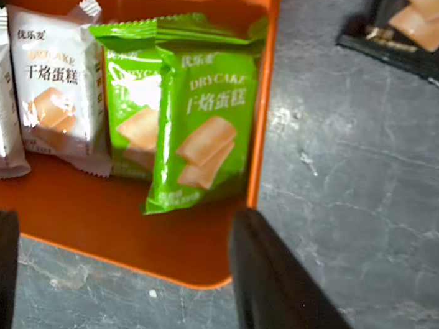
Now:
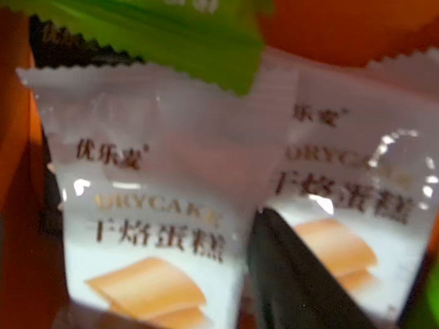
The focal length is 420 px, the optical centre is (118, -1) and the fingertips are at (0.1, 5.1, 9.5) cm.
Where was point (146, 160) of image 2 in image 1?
out of view
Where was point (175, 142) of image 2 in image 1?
out of view
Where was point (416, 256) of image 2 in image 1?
[87, 102]
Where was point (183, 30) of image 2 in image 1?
out of view
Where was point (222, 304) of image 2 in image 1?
out of view
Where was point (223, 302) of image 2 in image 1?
out of view
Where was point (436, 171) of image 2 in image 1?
[81, 55]
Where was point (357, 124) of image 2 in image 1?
[49, 36]
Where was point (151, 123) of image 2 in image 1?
out of view
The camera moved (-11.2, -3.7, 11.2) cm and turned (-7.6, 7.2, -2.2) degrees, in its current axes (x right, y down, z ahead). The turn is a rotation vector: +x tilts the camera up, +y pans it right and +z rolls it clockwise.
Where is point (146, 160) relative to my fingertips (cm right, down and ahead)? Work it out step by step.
Same point in image 1: out of view, so can't triangulate
Estimated depth ≈ 9.0 cm
Right of the camera ≈ 0.6 cm
Down from the camera ≈ 3.2 cm
Offset = (right, down, depth) − fingertips = (0.6, 3.2, 9.0) − (0.1, 5.1, 9.5) = (0.5, -1.9, -0.5) cm
Between the fingers? no
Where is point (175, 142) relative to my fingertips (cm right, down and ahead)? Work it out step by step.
Same point in image 1: out of view, so can't triangulate
Estimated depth ≈ 8.8 cm
Right of the camera ≈ 1.2 cm
Down from the camera ≈ 2.8 cm
Offset = (right, down, depth) − fingertips = (1.2, 2.8, 8.8) − (0.1, 5.1, 9.5) = (1.1, -2.3, -0.7) cm
Between the fingers? no
